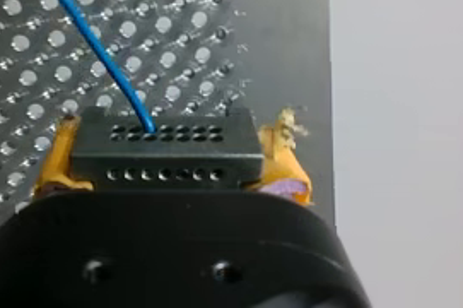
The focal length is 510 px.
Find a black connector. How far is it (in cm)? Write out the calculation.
Location: (163, 142)
Opposite edges: (72, 148), (260, 150)
Size in the image = √((260 − 72)² + (150 − 148)²) = 188 px
Physical size ≈ 4.2 cm
Distance = focal length × physical size ÷ size in the image = 510 × 4.2 ÷ 188 = 11.4 cm
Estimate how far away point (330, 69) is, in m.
0.298
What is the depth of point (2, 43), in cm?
28.5
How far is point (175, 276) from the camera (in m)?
0.069
